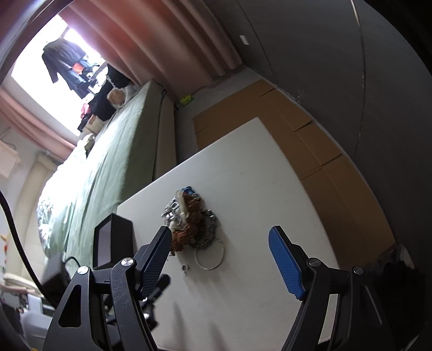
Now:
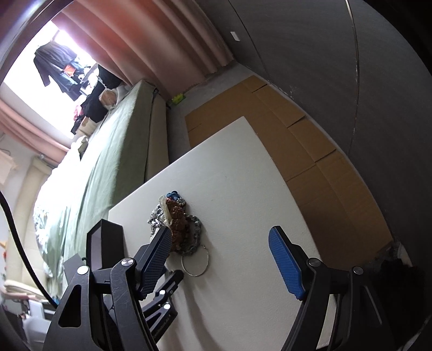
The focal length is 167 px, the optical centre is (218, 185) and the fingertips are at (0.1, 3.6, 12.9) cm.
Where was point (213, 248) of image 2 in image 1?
[229, 241]
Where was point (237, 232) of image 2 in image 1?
[252, 226]
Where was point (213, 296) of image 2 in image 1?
[227, 289]
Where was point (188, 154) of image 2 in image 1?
[202, 151]
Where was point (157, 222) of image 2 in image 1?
[172, 215]
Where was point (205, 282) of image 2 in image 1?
[219, 275]
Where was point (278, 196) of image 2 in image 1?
[292, 192]
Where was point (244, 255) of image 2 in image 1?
[259, 247]
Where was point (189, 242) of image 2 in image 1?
[204, 235]
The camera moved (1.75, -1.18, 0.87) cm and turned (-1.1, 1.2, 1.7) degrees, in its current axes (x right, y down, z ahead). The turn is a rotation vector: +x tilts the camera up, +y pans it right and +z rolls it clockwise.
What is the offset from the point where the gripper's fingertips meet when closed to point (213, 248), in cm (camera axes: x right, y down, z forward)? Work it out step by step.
Same point in image 1: (229, 241)
Lens distortion: small
Without the rotation = (229, 241) rotated by (1.1, -1.2, -1.7) degrees = (227, 237)
Parallax in x = 227 - 213 = 14 px
Pixels from centre = 227 - 218 = 9 px
Depth = (focal length × move right - pixels from centre × move ahead) / parallax = (167 × 1.75 - 9 × 0.87) / 14 = (292.25 - 7.83) / 14 = 284.42 / 14 = 20.3 cm
Right of the camera ≈ -0.6 cm
Down from the camera ≈ 8.0 cm
From the fingertips = (right, down, depth) - fingertips = (-0.6, 8.0, 20.3) - (0.1, 3.6, 12.9) = (-0.7, 4.4, 7.4) cm
Between the fingers? no
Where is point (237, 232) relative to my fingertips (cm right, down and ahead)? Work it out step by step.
Same point in image 1: (252, 226)
Lens distortion: too large to triangulate
Depth by eye ≈ 20.4 cm
Right of the camera ≈ 2.4 cm
Down from the camera ≈ 5.9 cm
From the fingertips = (right, down, depth) - fingertips = (2.4, 5.9, 20.4) - (0.1, 3.6, 12.9) = (2.3, 2.3, 7.5) cm
Between the fingers? no
